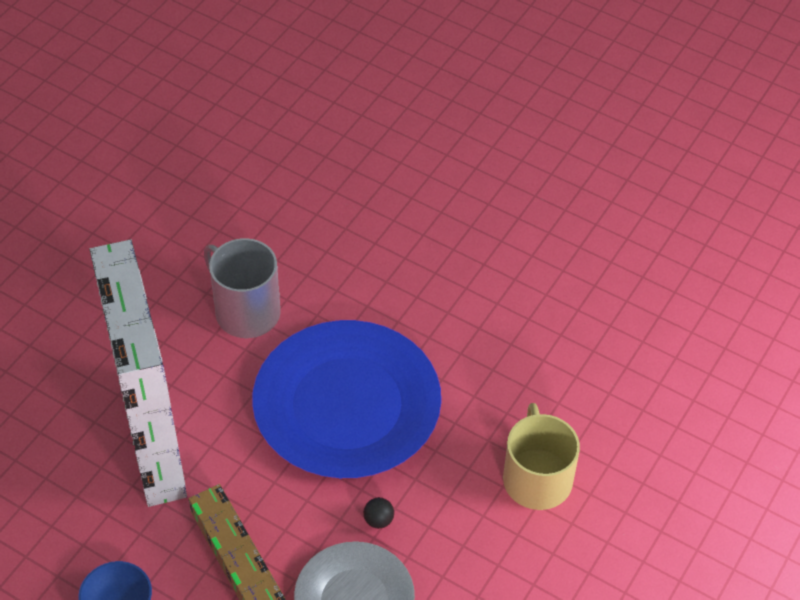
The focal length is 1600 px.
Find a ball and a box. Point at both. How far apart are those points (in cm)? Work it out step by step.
Ball: at (378, 512), depth ≈ 201.5 cm
Box: at (139, 371), depth ≈ 182.1 cm
Gap across the image ≈ 32.7 cm
Depth gap = 201.5 - 182.1 = 19.4 cm
Distance = √(gap across the image² + depth gap²) = √(32.7² + 19.4²) = 38.0 cm
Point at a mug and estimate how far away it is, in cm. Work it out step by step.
Location: (243, 273)
Edge pixels: (236, 239), (255, 336)
Apparent size = √((255 - 236)² + (336 - 239)²) = 99 px
True size ≈ 13.7 cm
Depth = focal length · true size / apparent size = 1600 · 13.7 / 99 = 221.4 cm
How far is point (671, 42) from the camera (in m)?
2.58
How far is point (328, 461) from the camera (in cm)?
208.7
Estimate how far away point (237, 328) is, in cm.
220.2
